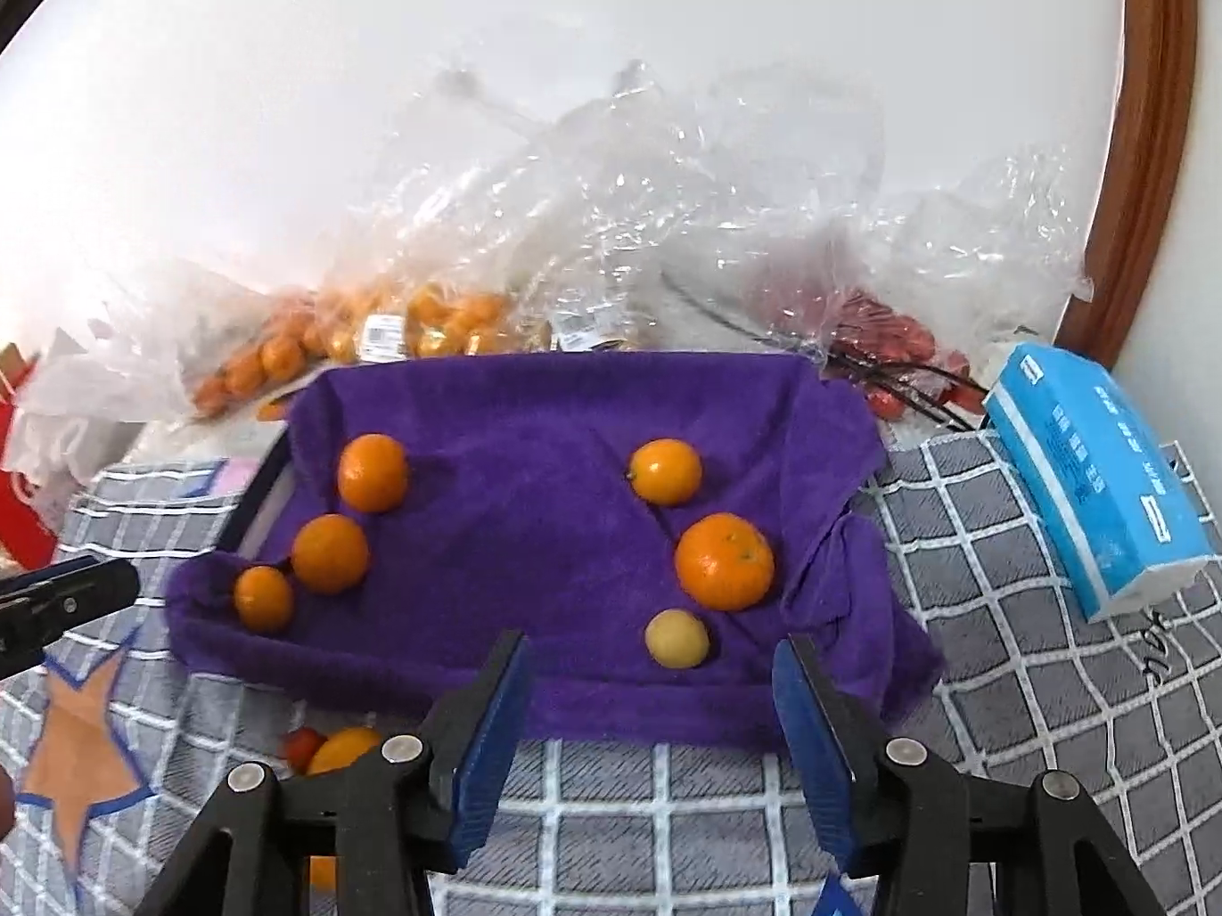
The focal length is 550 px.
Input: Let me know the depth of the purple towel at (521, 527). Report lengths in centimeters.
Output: About 27.1 centimeters.
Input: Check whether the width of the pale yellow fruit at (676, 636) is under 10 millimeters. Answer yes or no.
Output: No.
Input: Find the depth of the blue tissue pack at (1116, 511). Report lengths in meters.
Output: About 0.194 meters.
